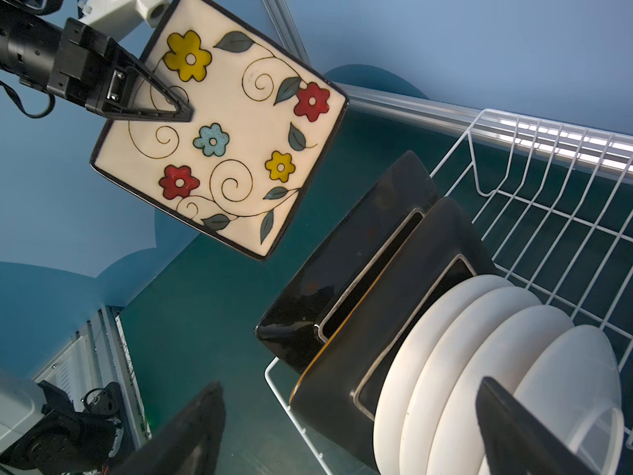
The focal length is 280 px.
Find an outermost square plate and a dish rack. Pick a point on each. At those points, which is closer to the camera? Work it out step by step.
Outermost square plate: at (224, 169), depth ~ 31.7 cm
Dish rack: at (596, 252), depth ~ 35.8 cm
Depths: 31.7 < 35.8
Closer: outermost square plate
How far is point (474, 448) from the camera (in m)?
0.176
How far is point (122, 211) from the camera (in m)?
0.626
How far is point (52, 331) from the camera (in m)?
0.629
